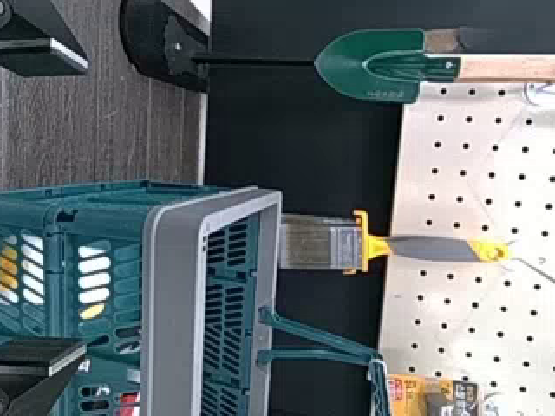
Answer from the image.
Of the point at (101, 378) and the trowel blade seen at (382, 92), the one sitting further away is the trowel blade seen at (382, 92).
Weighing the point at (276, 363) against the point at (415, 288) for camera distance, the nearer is the point at (415, 288).
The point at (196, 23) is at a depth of 19.1 inches.
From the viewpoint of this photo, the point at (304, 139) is 19.3 inches away.
